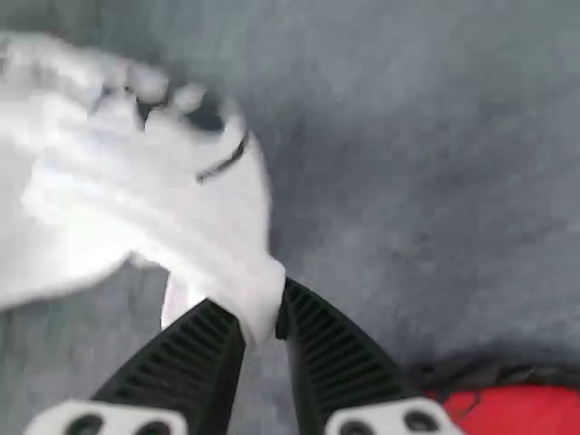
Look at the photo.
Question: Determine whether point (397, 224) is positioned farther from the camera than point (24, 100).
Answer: yes

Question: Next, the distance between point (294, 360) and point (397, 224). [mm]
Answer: about 186 mm

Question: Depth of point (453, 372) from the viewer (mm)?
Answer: about 275 mm

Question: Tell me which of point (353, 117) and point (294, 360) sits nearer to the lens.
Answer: point (294, 360)

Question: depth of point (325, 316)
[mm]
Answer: about 114 mm

